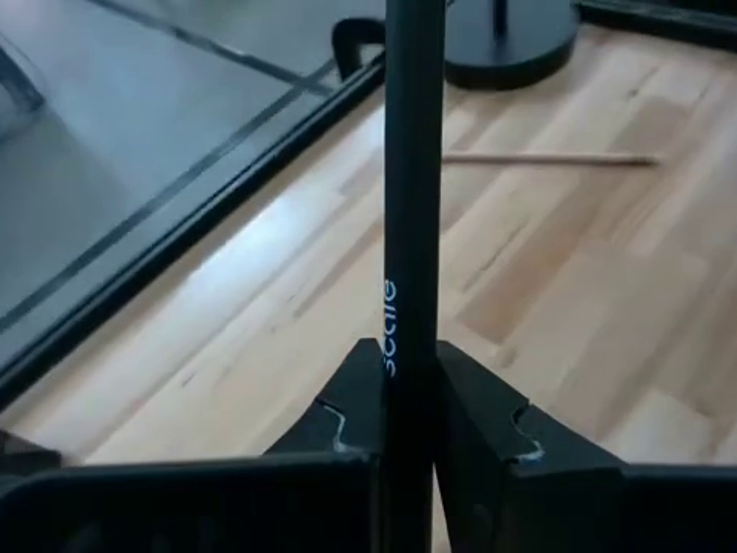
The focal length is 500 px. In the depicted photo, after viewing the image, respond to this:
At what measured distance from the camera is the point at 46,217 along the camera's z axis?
6.704ft

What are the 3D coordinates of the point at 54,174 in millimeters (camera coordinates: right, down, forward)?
(-1402, -456, 2229)

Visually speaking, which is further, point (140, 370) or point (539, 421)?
point (140, 370)

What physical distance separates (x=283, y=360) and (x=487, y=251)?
0.572 feet

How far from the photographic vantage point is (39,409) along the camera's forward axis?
385mm

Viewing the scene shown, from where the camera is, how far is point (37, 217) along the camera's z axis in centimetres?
205.6

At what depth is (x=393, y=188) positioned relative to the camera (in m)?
0.085

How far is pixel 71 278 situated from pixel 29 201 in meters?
0.612

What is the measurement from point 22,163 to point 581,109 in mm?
2643

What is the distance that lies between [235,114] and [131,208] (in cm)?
61.7

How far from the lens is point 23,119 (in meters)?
2.590

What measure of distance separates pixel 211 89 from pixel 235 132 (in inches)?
16.40

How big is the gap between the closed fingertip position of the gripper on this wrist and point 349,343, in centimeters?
25.4

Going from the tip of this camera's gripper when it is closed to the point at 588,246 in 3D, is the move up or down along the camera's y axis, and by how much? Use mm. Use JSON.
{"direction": "up", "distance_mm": 42}

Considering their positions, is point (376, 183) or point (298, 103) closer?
point (376, 183)

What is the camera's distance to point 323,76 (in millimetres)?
2250

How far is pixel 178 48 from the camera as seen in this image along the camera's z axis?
2.710m

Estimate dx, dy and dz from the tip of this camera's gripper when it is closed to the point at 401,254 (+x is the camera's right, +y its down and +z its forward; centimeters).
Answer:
(-0.6, -2.4, -2.3)

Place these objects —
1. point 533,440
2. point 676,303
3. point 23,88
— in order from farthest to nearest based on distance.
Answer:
point 23,88 → point 676,303 → point 533,440

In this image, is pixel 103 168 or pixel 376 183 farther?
pixel 103 168

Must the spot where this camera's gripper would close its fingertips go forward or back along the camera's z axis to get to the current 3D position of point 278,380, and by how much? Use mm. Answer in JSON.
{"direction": "forward", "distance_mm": 245}

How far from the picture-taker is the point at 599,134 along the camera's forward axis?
16.94 inches

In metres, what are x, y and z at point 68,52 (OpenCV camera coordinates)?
(-1.779, -1.324, 2.959)

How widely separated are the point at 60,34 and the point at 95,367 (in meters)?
3.590

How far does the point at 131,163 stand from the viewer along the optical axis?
2156 mm

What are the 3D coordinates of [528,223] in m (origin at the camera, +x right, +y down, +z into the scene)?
(0.126, -0.042, 0.390)

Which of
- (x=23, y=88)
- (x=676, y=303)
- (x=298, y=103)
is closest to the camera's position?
(x=676, y=303)
